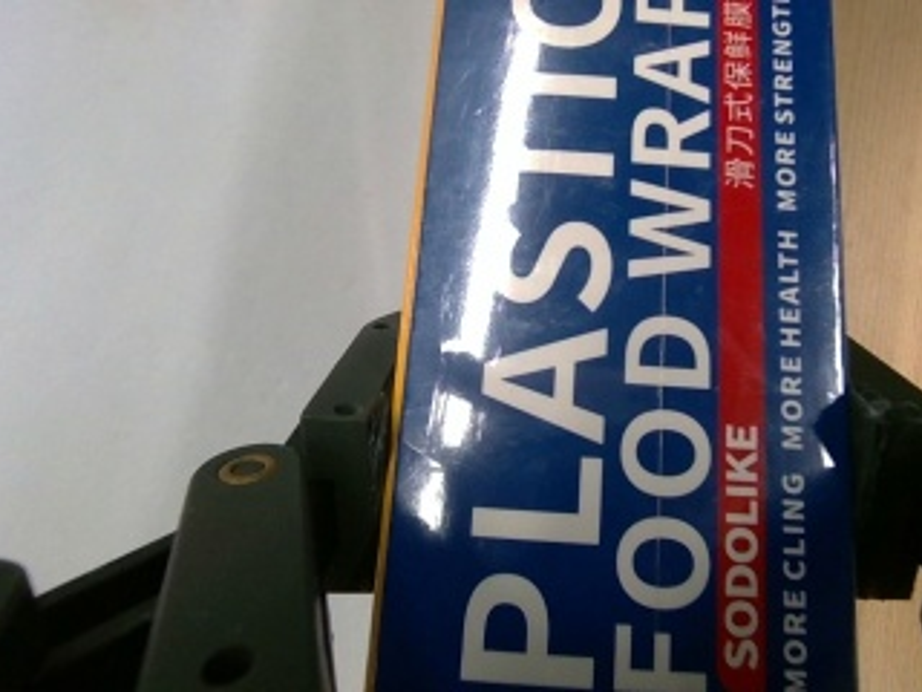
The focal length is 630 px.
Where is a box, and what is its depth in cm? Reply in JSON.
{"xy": [620, 523], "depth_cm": 7.1}
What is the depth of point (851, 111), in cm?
21.3
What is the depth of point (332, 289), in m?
0.175
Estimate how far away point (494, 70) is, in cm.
8.4
